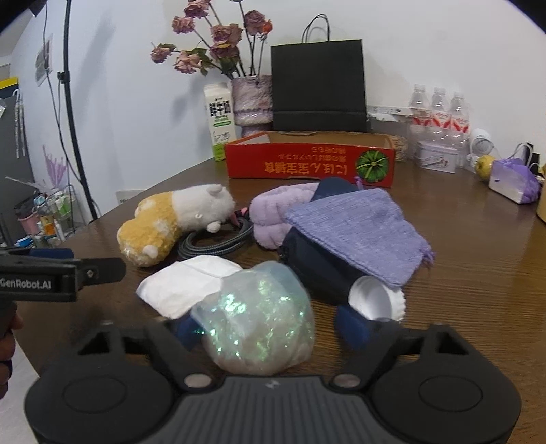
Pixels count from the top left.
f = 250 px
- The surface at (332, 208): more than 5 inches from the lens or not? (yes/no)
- yes
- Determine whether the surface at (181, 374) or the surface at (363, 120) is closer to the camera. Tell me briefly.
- That would be the surface at (181, 374).
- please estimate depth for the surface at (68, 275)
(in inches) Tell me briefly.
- About 4.6 inches.
